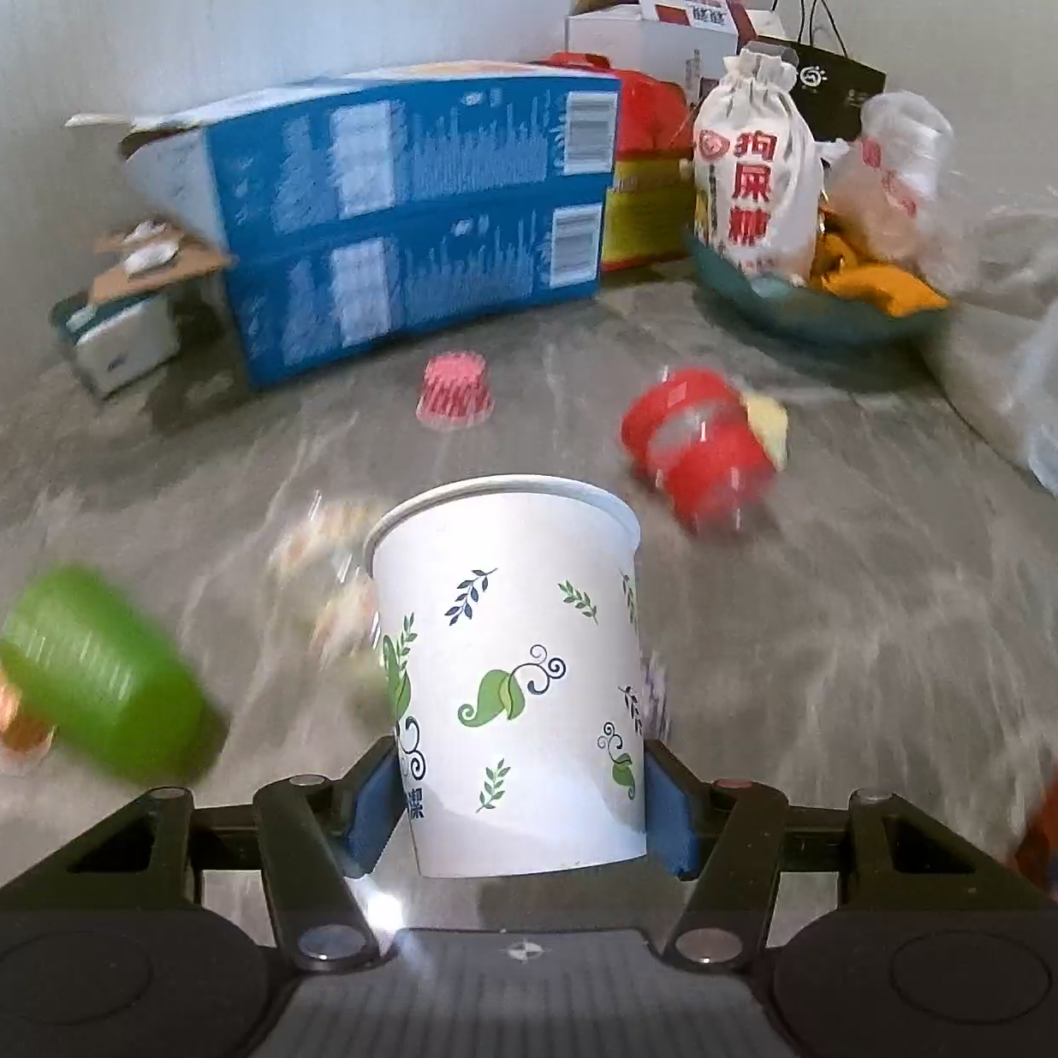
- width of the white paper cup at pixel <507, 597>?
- 5.4 cm.
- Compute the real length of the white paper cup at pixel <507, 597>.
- 8.1 cm.
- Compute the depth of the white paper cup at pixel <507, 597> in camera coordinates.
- 12.8 cm.
